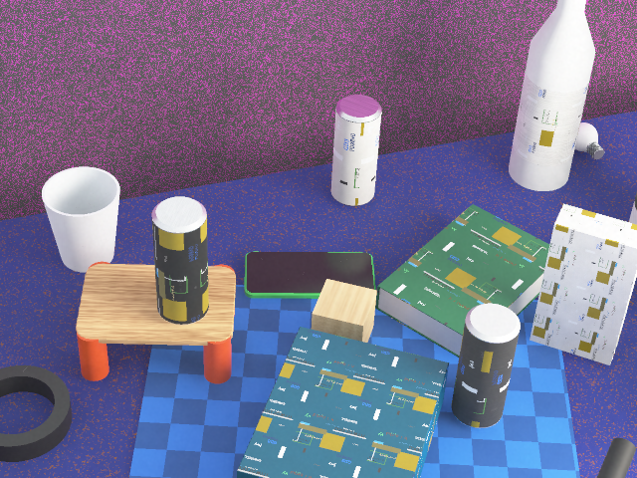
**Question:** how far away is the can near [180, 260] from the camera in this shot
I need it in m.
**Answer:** about 1.27 metres

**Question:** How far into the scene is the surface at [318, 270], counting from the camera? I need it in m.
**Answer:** about 1.49 metres

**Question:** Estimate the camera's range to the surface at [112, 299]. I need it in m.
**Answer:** about 1.36 metres

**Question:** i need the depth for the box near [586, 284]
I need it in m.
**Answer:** about 1.35 metres

